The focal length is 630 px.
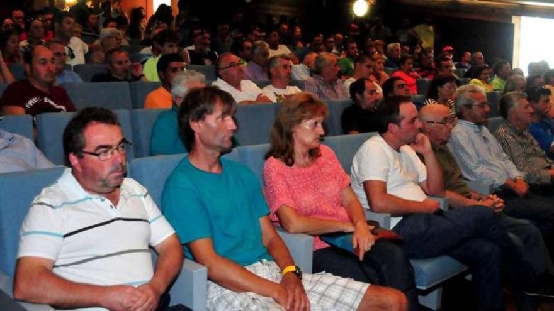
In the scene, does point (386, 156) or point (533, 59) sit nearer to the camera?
point (386, 156)

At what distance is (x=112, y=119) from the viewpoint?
6.04 ft

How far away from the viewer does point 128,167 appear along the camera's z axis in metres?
2.26

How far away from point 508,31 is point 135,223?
380 inches

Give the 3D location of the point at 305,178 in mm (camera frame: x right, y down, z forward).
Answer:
(112, 91, 2490)

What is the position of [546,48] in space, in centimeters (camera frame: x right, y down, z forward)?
(419, -166, 986)

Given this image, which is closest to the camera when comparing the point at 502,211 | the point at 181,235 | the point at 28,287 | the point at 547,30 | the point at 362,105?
the point at 28,287

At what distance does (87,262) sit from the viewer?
1.75 metres

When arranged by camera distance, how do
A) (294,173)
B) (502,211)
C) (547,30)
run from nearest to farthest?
(294,173) → (502,211) → (547,30)

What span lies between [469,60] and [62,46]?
22.2 feet

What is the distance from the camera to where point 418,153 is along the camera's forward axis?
3223mm

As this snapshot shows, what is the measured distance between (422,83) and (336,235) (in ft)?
14.5

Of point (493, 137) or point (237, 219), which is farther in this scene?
point (493, 137)

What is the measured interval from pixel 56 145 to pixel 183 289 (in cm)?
152

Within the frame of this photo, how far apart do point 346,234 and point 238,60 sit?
7.82ft

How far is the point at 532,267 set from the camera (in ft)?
9.75

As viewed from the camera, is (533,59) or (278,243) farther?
(533,59)

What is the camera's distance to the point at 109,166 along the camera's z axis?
1777mm

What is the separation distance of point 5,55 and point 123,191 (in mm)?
4163

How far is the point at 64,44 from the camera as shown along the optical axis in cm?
596

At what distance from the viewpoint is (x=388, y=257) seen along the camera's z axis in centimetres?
238

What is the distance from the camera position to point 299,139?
2.50m

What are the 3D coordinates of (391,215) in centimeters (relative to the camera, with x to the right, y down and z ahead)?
(50, 26, 278)
